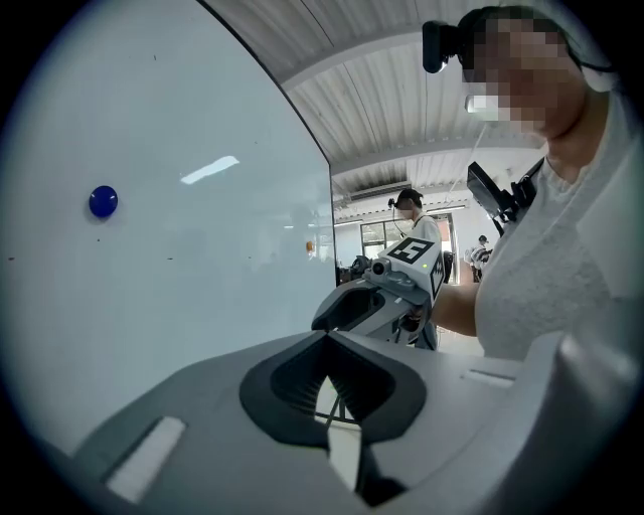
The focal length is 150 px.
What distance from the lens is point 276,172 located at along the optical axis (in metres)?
0.338

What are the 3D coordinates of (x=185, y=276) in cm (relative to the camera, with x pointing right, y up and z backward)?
(-17.0, -2.4, -14.8)

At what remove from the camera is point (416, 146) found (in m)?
1.999

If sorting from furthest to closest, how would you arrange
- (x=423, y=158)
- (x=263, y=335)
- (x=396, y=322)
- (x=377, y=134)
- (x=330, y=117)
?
(x=423, y=158) → (x=377, y=134) → (x=330, y=117) → (x=263, y=335) → (x=396, y=322)

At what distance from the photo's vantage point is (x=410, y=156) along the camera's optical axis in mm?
2086

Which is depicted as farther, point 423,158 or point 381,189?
point 381,189

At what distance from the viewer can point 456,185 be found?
3.090 meters

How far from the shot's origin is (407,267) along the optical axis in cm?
17.8

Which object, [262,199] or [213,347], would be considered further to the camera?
[262,199]

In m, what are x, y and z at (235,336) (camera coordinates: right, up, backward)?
(-0.143, -0.129, -0.209)

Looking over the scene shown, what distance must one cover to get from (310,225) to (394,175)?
363.8cm

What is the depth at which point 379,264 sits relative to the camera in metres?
0.204

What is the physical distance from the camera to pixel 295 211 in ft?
1.381

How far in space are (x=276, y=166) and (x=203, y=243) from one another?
26.8 centimetres

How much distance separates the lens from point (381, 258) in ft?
0.697

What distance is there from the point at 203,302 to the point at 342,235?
5267 millimetres

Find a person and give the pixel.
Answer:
[416, 216]

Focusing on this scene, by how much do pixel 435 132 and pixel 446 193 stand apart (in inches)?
97.34
